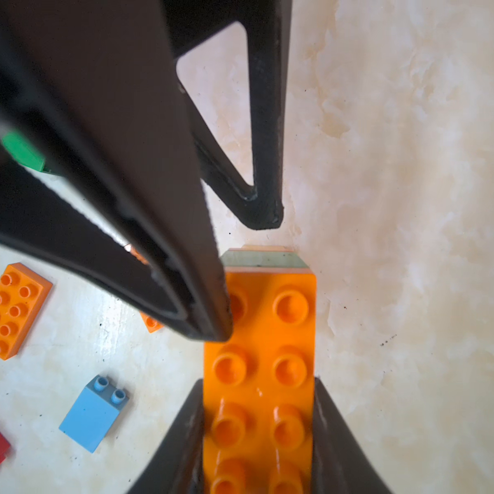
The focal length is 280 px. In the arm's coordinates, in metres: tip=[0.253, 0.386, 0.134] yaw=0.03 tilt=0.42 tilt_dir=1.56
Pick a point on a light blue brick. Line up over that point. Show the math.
Light blue brick: pixel (100, 404)
Going straight down, the gripper lands at: (255, 396)
Offset right in the image ≈ -0.114 m
Offset up in the image ≈ -0.072 m
Image right, in the arm's axes = (cos(yaw), sin(yaw)) = (cos(0.03), sin(0.03)) = (1.000, 0.030)
Image up, in the arm's axes = (-sin(yaw), cos(yaw)) = (-0.030, 1.000)
Move = offset right × image right + offset up × image up = -0.114 × (1.000, 0.030) + (-0.072) × (-0.030, 1.000) = (-0.112, -0.075) m
Goal = tip + move = (0.253, 0.386) + (-0.112, -0.075) = (0.141, 0.311) m
Length of the move = √((-0.112)² + (-0.075)²) = 0.135 m
Lined up already (within 0.02 m)? 0.135 ≥ 0.02, so no
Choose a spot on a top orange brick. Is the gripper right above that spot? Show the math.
Top orange brick: pixel (20, 294)
Going straight down, the gripper lands at: (255, 396)
Offset right in the image ≈ -0.175 m
Offset up in the image ≈ 0.004 m
Image right, in the arm's axes = (cos(yaw), sin(yaw)) = (cos(0.03), sin(0.03)) = (1.000, 0.030)
Image up, in the arm's axes = (-sin(yaw), cos(yaw)) = (-0.030, 1.000)
Move = offset right × image right + offset up × image up = -0.175 × (1.000, 0.030) + 0.004 × (-0.030, 1.000) = (-0.175, -0.001) m
Goal = tip + move = (0.253, 0.386) + (-0.175, -0.001) = (0.078, 0.385) m
Length of the move = √((-0.175)² + (-0.001)²) = 0.175 m
Lined up (within 0.02 m)? 0.175 ≥ 0.02, so no
